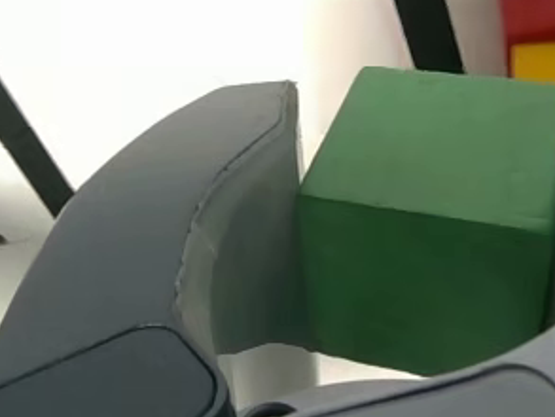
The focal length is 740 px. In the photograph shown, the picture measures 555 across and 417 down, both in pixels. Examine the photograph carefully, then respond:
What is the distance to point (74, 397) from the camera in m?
0.072

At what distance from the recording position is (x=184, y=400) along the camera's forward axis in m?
0.069

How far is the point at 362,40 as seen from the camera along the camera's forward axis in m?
0.274

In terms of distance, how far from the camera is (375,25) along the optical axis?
0.883 feet

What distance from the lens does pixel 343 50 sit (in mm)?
278

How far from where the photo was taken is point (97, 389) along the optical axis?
7.2cm

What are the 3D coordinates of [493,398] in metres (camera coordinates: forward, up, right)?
(0.061, -0.015, 0.018)

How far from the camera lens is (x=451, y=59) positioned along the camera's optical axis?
0.273 meters

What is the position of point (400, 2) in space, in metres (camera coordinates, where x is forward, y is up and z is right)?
(0.262, 0.074, 0.045)

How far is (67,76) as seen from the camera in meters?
0.310

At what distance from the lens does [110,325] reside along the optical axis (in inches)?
3.06
